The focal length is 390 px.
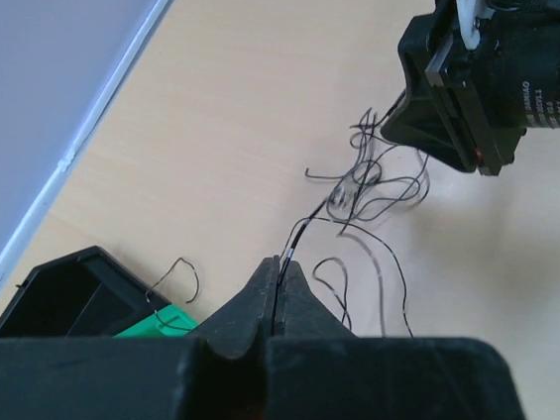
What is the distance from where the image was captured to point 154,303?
36.4 centimetres

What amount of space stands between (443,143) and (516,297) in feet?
0.510

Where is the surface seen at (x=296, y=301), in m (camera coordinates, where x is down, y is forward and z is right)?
(0.023, 0.098, 0.004)

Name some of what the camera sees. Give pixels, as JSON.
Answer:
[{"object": "separate short strand", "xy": [171, 268]}]

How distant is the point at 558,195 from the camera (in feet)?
1.046

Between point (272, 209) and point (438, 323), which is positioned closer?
point (438, 323)

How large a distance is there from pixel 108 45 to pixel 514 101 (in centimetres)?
52.7

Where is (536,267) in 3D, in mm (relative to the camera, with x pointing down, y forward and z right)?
(48, 306, 211)

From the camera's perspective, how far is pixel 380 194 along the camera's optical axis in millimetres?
370

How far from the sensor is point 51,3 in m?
0.465

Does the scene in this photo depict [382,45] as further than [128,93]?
No

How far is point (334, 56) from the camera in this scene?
441 mm

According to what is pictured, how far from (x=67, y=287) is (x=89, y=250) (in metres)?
0.044

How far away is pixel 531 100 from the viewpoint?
17.0 cm

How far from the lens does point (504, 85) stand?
0.176 meters

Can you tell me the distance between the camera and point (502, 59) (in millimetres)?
174

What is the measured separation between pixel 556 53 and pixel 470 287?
212 millimetres

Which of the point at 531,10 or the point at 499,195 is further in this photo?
the point at 499,195
